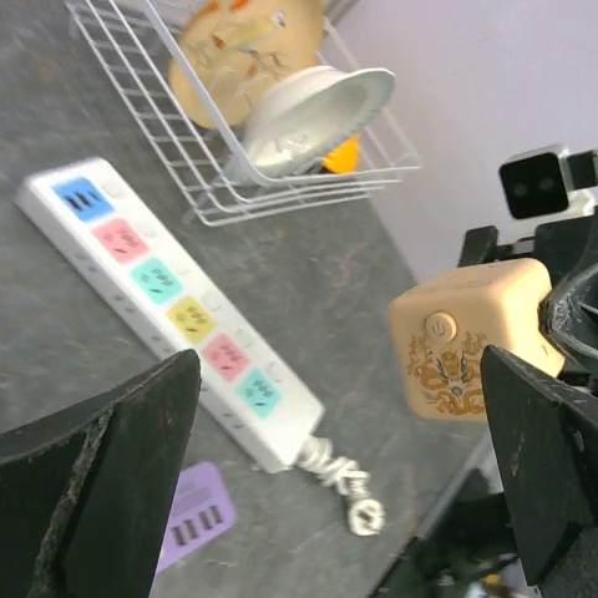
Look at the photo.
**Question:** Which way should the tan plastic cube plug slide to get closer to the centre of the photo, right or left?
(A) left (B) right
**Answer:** A

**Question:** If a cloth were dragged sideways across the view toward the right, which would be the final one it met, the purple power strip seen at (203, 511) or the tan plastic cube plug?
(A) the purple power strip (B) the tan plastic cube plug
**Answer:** B

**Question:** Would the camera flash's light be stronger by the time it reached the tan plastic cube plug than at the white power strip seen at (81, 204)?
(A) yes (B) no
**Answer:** A

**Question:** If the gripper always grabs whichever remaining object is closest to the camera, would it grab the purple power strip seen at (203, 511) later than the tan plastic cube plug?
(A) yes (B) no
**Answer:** A

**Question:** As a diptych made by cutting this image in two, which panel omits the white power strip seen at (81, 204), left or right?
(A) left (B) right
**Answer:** B

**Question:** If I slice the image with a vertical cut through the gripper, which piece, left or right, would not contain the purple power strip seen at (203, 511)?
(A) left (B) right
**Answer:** B

